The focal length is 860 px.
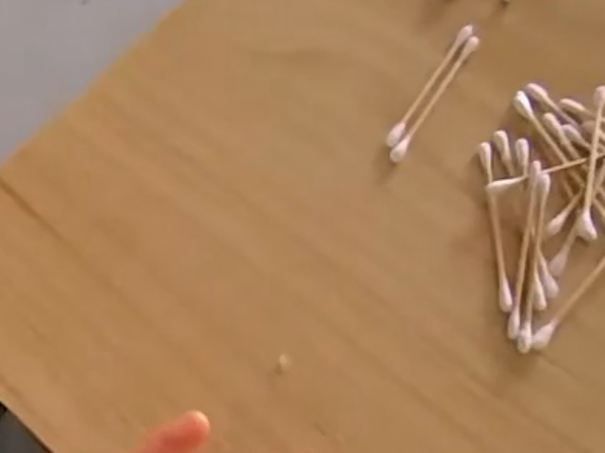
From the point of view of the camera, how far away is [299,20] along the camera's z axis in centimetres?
37.2

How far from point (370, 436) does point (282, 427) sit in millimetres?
31

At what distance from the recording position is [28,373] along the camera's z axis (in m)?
0.307

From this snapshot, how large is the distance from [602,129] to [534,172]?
3.8cm

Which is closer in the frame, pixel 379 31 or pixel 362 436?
pixel 362 436

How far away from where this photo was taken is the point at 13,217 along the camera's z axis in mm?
334

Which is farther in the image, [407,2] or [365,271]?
[407,2]

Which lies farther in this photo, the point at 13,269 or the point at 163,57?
the point at 163,57

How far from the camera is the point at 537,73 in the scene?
0.368 meters

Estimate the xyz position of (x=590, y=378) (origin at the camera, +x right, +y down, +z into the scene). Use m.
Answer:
(0.102, 0.054, 0.310)

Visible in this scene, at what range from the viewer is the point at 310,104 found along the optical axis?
35.6 cm

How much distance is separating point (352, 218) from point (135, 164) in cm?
9.0

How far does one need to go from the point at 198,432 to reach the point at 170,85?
152 millimetres

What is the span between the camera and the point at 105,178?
0.342m

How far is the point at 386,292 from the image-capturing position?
0.321m

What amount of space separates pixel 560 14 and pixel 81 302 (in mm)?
238

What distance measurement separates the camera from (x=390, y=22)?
37.4cm

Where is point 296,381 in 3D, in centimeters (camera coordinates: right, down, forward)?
(-0.2, 5.5, 30.7)

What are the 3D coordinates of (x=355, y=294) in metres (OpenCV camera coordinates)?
(0.019, 0.025, 0.321)

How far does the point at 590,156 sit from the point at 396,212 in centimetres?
8.0

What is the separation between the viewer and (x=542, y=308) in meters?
0.317
